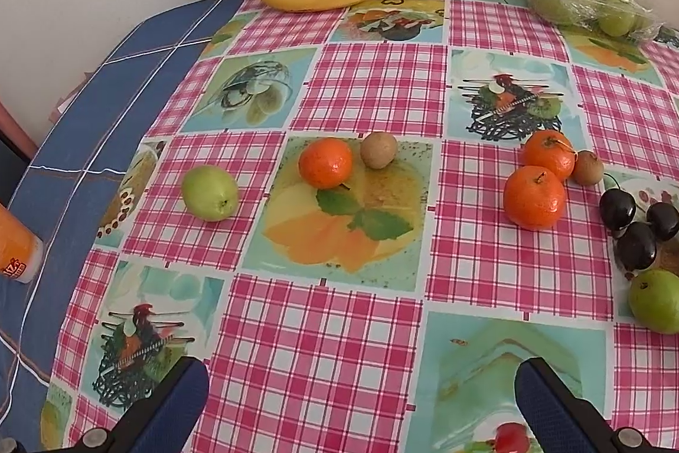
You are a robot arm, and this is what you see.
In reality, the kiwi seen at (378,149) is 26 mm wide.
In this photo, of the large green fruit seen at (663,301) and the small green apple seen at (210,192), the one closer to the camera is the large green fruit.
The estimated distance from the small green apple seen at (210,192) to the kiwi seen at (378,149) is 117 mm.
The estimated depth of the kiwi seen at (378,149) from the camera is 235 mm.
